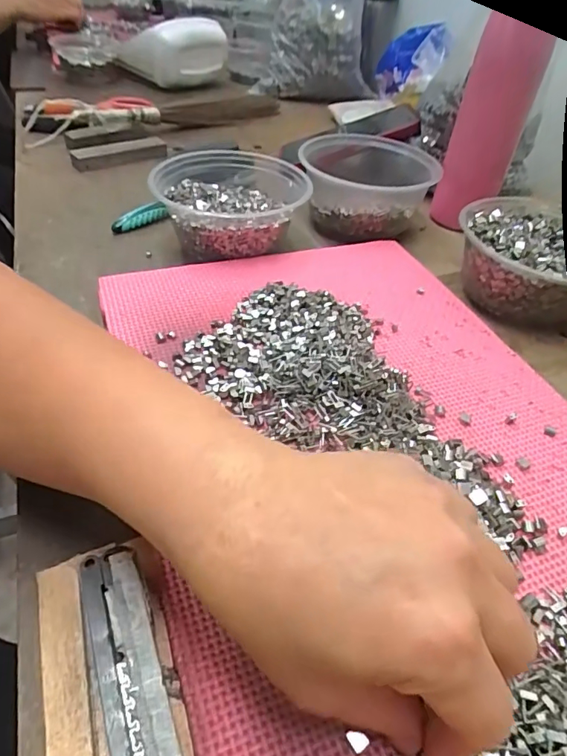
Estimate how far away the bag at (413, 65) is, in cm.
75.3
